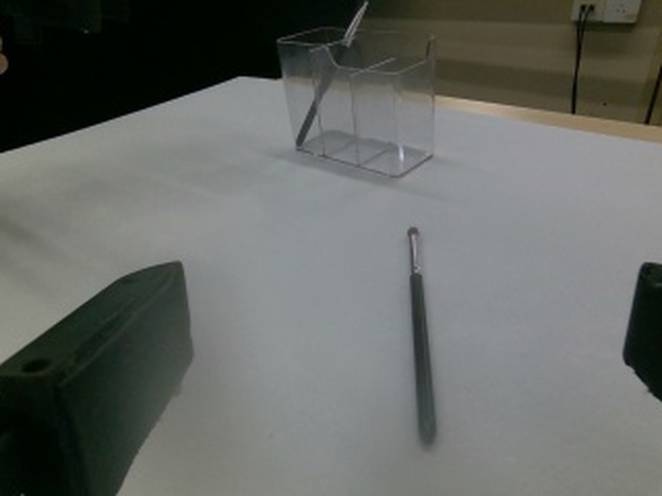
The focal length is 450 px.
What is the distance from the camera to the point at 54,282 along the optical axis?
302mm

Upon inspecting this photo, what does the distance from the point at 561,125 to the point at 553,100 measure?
110.4cm

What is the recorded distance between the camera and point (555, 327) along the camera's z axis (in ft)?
0.706

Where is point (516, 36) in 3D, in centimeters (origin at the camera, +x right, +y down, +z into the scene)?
(59.1, -67.7, 138.6)

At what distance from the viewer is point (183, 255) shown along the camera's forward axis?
31.2 cm

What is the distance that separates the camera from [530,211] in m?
0.303

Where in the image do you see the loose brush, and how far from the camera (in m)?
[418,333], 0.220 m

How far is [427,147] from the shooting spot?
0.383m

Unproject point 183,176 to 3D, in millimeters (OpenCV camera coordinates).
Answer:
(-133, -65, 420)

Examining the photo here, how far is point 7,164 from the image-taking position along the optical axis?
496mm

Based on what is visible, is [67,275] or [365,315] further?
[67,275]

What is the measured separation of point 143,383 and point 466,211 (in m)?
0.275

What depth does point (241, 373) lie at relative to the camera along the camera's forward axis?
0.219 metres

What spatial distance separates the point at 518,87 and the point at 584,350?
148.2 cm

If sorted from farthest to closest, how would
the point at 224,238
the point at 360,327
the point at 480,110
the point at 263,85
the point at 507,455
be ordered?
the point at 263,85
the point at 480,110
the point at 224,238
the point at 360,327
the point at 507,455

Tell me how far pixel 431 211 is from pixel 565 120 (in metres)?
0.276

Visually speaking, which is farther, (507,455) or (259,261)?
(259,261)

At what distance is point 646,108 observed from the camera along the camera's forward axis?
49.70 inches
